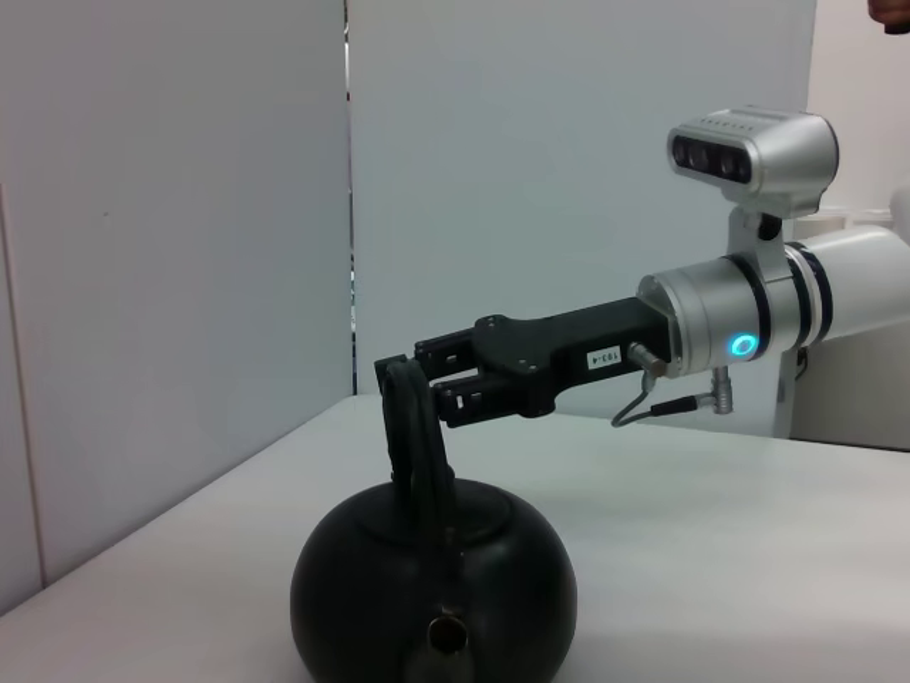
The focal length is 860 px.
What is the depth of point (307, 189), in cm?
76.4
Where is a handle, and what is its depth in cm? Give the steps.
Position in the image: (421, 475)
Edge pixels: (393, 364), (440, 543)
Span in pixels = sqrt((440 - 393)^2 + (543 - 364)^2) = 185 px
Physical span: about 7.9 cm
Distance from the camera = focal length * physical span / span in pixels = 860 * 7.9 / 185 = 36.7 cm
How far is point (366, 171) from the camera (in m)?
0.836
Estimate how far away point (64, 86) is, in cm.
49.6
